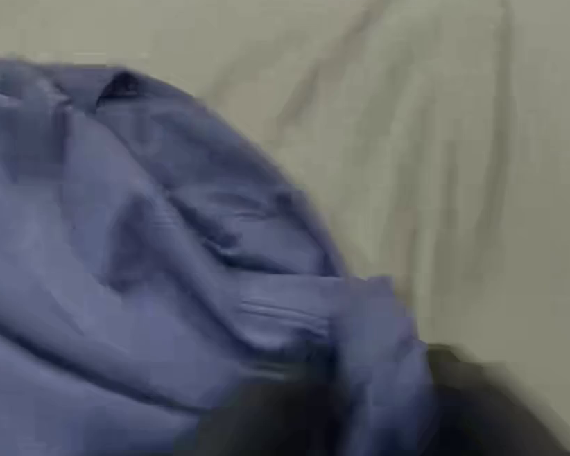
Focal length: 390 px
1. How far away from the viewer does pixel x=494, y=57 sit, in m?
0.20 m
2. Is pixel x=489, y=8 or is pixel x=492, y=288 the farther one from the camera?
pixel x=489, y=8
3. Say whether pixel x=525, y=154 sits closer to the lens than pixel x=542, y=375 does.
no
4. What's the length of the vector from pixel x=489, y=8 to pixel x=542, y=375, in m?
0.27 m
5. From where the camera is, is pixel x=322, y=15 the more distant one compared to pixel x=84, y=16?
no
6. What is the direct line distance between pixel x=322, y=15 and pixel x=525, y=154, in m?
0.16 m
